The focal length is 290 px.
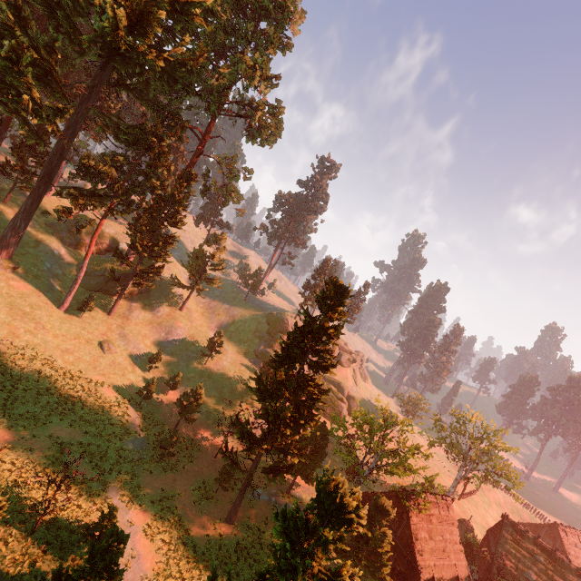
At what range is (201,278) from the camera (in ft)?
177

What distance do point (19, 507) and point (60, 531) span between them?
307 centimetres

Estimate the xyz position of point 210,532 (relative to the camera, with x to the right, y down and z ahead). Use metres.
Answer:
(-7.01, 21.11, 25.34)

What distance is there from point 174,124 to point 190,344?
32.7m

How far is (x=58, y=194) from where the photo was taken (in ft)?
116

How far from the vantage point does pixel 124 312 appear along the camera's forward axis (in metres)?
45.8

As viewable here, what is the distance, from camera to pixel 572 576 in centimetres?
3189

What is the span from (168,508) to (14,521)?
11027mm

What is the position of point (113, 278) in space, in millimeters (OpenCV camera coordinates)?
(-26269, -1823, 43219)

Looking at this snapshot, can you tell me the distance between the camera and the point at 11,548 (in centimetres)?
1656

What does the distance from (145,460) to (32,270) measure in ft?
100

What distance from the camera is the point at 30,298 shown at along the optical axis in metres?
34.9

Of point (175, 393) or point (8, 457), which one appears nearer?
point (8, 457)

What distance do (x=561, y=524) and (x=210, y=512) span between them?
58.0 metres

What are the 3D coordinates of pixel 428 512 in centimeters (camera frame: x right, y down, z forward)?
(1422, 2280, 2984)

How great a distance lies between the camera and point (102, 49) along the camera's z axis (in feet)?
106

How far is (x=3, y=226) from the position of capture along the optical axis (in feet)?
136

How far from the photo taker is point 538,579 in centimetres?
3180

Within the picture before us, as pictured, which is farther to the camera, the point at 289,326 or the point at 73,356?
the point at 289,326

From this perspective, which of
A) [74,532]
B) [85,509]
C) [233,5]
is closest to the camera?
[74,532]

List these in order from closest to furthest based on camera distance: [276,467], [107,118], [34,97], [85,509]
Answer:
[85,509], [276,467], [34,97], [107,118]

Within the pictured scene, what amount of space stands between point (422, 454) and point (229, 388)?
27.8 metres

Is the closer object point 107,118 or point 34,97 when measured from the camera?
point 34,97
